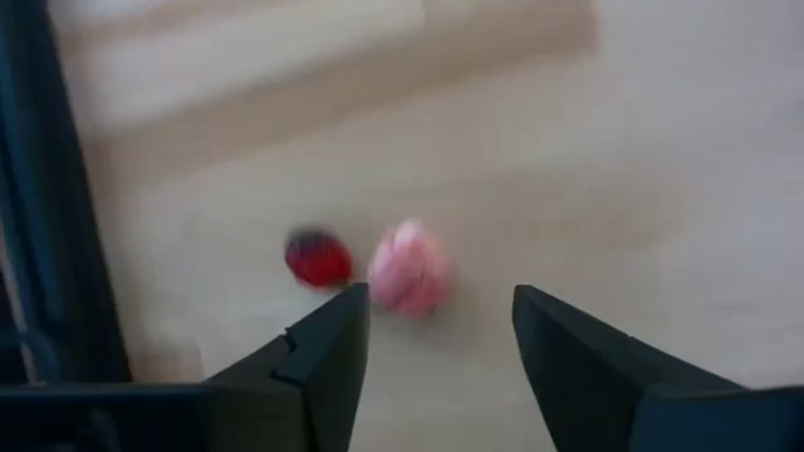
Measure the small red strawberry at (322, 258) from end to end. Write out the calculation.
True size ≈ 2.3 cm
Opposite edges: (285, 258), (349, 258)
Size in pixels = 349 − 285 = 64 px
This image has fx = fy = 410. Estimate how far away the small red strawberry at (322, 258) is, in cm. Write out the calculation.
Depth = focal length × true size ÷ size in pixels = 410 × 2.3 ÷ 64 = 14.7 cm
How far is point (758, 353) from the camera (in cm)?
12.9
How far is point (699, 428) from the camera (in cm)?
4.7
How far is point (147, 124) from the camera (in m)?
0.17
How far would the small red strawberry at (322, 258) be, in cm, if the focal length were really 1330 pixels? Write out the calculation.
Depth = focal length × true size ÷ size in pixels = 1330 × 2.3 ÷ 64 = 47.8 cm
